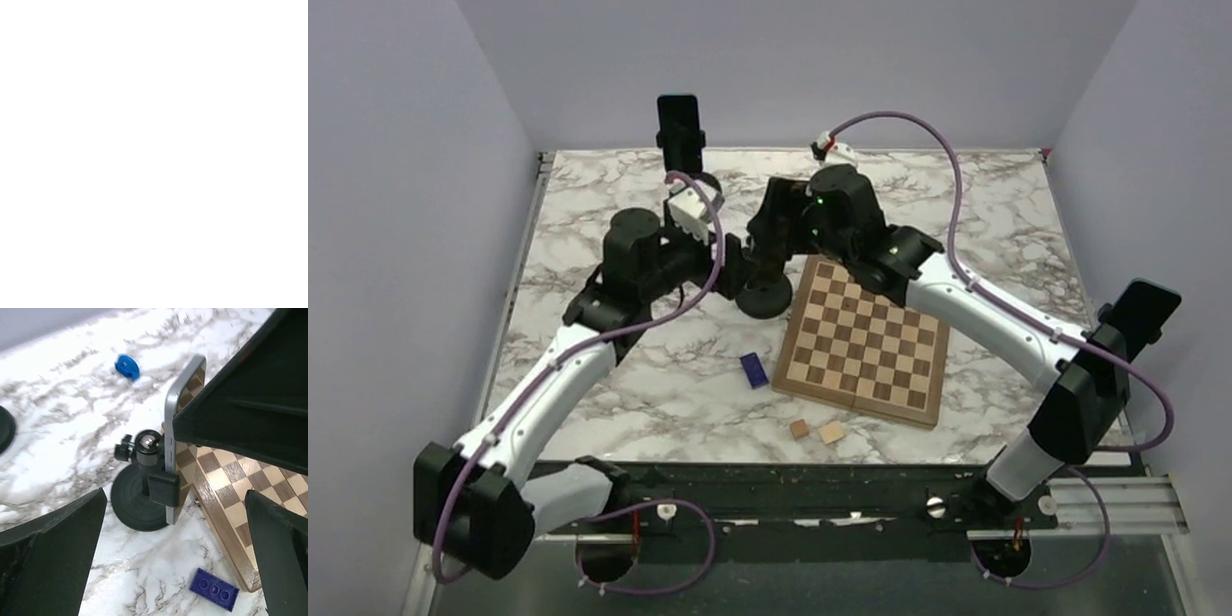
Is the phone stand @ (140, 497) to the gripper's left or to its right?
Left
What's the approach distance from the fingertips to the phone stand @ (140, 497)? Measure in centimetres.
12 cm
